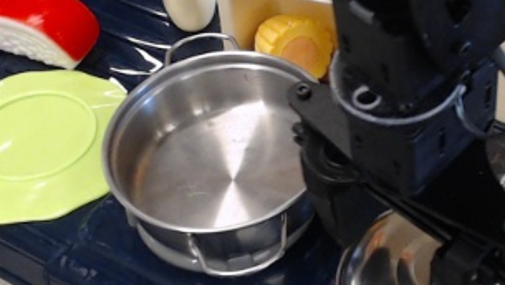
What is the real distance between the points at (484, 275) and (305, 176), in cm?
7.6
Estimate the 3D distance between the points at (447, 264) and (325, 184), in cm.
5.8
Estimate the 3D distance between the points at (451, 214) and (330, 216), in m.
0.071
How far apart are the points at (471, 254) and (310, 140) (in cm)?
7.4
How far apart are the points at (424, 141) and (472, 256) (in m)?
0.045
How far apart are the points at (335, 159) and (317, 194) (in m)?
0.019
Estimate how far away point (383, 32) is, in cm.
26.8
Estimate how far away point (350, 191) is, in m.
0.381
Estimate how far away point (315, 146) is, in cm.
36.0
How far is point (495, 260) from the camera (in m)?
0.333
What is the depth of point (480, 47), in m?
0.285
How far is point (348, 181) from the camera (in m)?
0.376
